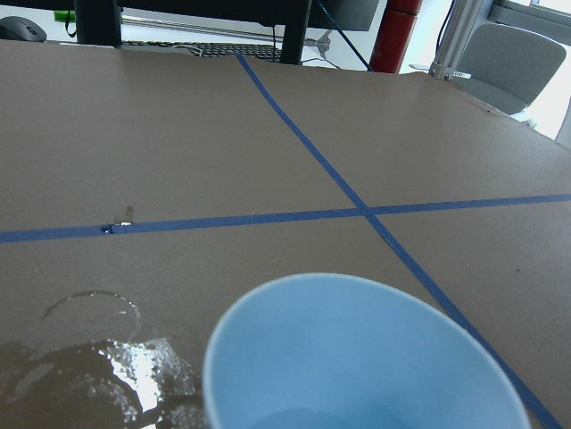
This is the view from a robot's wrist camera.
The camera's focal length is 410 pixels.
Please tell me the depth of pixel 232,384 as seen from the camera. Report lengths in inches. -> 5.9 in.
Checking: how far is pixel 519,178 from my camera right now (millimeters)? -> 445 mm.
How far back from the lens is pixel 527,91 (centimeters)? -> 169.2 cm.
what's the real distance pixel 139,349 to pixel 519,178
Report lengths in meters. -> 0.422 m.
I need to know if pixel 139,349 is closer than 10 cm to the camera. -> No.
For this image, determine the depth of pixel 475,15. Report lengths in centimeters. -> 69.1 cm.
